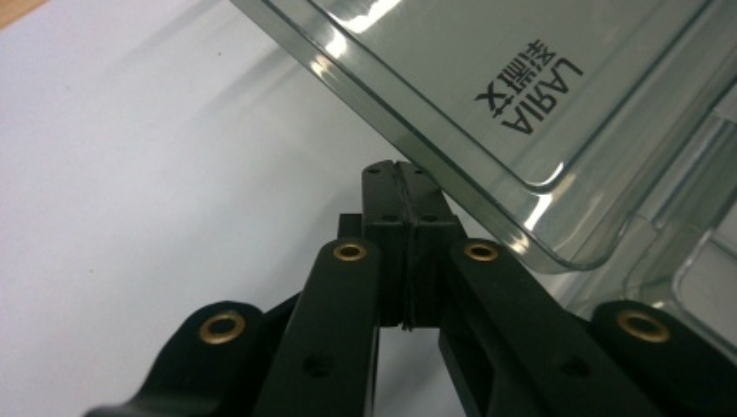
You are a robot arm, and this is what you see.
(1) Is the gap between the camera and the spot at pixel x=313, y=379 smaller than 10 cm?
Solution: yep
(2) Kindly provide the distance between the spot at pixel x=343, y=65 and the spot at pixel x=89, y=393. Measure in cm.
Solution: Approximately 12.3 cm.
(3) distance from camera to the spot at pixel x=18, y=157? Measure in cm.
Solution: About 12.5 cm.
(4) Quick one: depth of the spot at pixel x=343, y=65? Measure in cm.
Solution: The spot at pixel x=343, y=65 sits about 13.3 cm away.
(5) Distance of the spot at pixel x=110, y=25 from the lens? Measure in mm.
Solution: 147 mm.
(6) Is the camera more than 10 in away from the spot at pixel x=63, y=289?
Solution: nope
